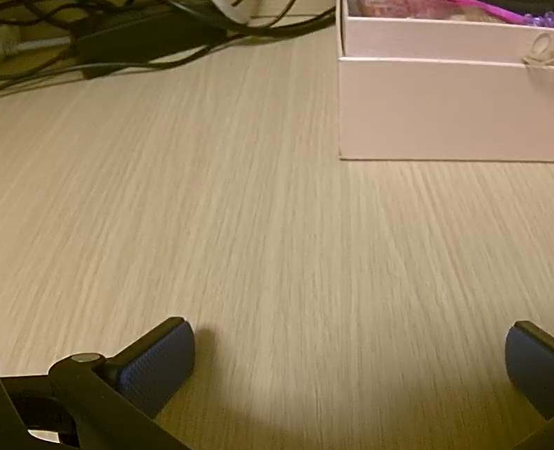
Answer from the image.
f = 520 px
What depth does the camera see the point at (179, 406) at?
15.4cm.
Tell me: the point at (190, 315) or the point at (262, 31), which is nearer the camera?
The point at (190, 315).
Next: depth of the point at (41, 54) minus depth of the point at (284, 426).
25.6cm.
